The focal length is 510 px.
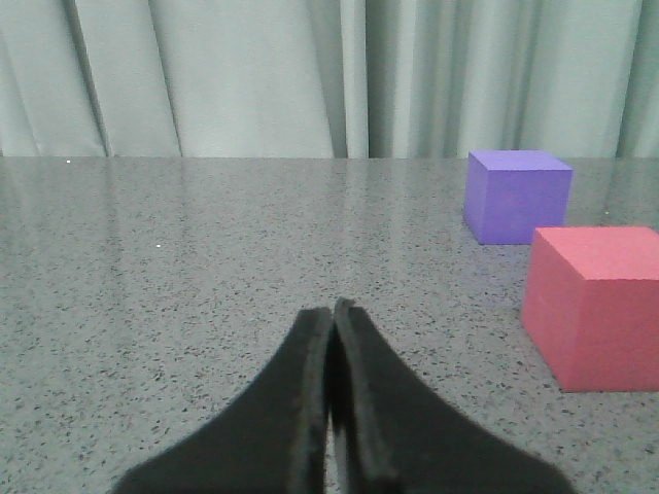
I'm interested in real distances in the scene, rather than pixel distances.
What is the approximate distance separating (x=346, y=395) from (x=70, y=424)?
0.18 m

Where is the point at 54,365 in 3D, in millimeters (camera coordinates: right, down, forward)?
(-140, 71, 260)

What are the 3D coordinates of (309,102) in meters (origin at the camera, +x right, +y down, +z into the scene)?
(-0.025, -0.152, 0.622)

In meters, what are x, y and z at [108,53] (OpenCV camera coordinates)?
(-0.258, -0.202, 0.598)

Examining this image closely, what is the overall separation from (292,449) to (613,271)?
20.7 centimetres

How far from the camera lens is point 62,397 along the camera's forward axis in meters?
0.24

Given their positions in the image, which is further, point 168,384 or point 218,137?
point 218,137

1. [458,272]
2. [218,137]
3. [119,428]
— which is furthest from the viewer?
[218,137]

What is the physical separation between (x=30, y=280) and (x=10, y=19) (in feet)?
1.27

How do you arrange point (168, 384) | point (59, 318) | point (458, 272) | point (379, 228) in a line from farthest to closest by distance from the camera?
point (379, 228) → point (458, 272) → point (59, 318) → point (168, 384)

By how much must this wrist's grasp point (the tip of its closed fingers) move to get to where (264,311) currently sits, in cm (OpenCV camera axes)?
(-3.9, 1.8, 18.8)

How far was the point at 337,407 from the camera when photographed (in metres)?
0.11

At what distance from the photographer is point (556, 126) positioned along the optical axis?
62.2cm

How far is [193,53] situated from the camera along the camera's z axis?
2.002 ft

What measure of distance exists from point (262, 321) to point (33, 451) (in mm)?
124

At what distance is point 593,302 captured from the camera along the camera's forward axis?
0.22 meters

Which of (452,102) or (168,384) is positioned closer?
(168,384)

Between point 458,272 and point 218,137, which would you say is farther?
point 218,137

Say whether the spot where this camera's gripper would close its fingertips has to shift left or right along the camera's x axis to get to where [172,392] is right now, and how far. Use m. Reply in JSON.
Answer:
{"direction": "left", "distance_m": 0.074}

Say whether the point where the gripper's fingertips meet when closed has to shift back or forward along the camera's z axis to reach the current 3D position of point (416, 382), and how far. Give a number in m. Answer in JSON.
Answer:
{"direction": "back", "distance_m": 0.037}

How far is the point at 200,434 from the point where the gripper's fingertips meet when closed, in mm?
55

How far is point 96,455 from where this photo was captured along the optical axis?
20.6 centimetres

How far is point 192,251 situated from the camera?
38.7 cm

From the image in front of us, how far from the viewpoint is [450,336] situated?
279mm

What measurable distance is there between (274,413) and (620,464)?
188 millimetres

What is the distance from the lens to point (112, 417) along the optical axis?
0.739ft

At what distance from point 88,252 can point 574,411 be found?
0.34 metres
